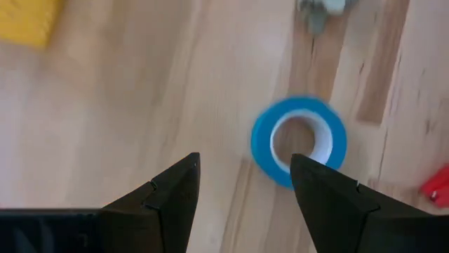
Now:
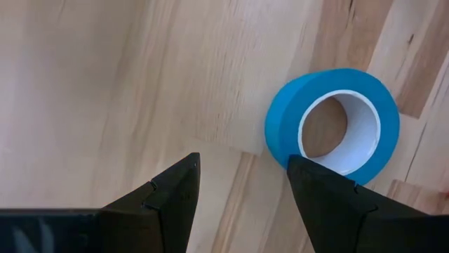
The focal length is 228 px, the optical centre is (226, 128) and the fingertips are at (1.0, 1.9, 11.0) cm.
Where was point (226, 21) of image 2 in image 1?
[226, 65]
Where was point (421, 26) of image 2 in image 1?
[368, 57]
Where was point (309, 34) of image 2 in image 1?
[284, 70]
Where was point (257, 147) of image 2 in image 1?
[250, 161]
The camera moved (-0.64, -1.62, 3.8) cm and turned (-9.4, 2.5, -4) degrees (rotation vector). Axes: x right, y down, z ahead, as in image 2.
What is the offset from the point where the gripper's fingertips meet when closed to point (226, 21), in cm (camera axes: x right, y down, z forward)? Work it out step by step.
Match in image 1: (226, 65)
Lens distortion: small
Without the rotation = (226, 65) rotated by (9.4, -2.5, 4) degrees = (222, 22)
Parallax in x = 222 − 226 = -4 px, too small to triangulate
Depth by eye ≈ 11.8 cm
Right of the camera = (x − centre x) × depth / focal length = (226 − 226) × 11.8 / 228 = 0.0 cm
Down from the camera = (y − centre y) × depth / focal length = (21 − 128) × 11.8 / 228 = -5.5 cm
Offset = (right, down, depth) − fingertips = (0.0, -5.5, 11.8) − (1.0, 1.9, 11.0) = (-1.0, -7.4, 0.8) cm
Between the fingers? no
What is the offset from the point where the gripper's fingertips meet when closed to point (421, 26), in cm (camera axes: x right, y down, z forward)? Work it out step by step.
Match in image 1: (368, 57)
Lens distortion: small
Without the rotation = (368, 57) rotated by (9.4, -2.5, 4) degrees = (369, 26)
Parallax in x = 369 − 421 = -52 px
Pixels from centre = 369 − 226 = 143 px
Depth = (focal length × move right − pixels from centre × move ahead) / parallax = (228 × (-0.64) − 143 × 3.8) / (-52) = (-145.92 − 543.4) / (-52) = -689.32 / (-52) = 13.3 cm
Right of the camera ≈ 11.6 cm
Down from the camera ≈ -6.0 cm
Offset = (right, down, depth) − fingertips = (11.6, -6.0, 13.3) − (1.0, 1.9, 11.0) = (10.6, -7.9, 2.3) cm
Between the fingers? no
